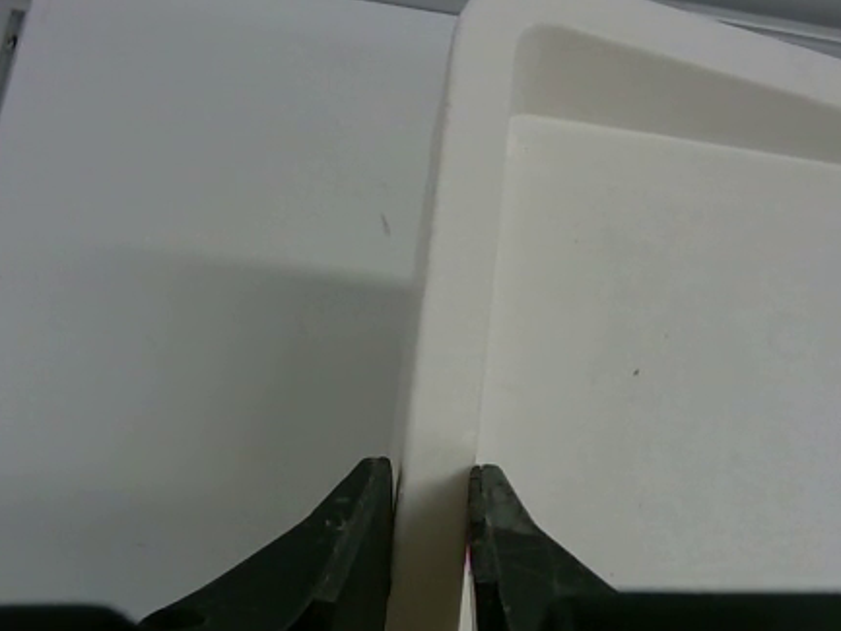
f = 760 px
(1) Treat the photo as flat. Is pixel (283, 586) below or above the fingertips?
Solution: below
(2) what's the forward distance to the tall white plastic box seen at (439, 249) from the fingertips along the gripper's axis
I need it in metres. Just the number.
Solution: 0.046
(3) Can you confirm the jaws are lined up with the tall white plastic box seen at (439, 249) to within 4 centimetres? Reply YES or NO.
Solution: YES
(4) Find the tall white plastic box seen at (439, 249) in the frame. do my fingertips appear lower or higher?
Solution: lower
